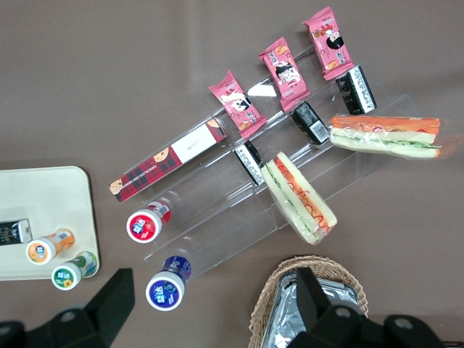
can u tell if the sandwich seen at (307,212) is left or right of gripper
right
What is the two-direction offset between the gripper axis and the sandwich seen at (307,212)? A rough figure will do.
Go 11 centimeters right and 3 centimeters down.
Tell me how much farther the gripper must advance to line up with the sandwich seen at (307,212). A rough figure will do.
22 centimeters in the pointing direction.
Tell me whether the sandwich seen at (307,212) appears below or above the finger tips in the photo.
In the photo, the sandwich seen at (307,212) is above the finger tips.
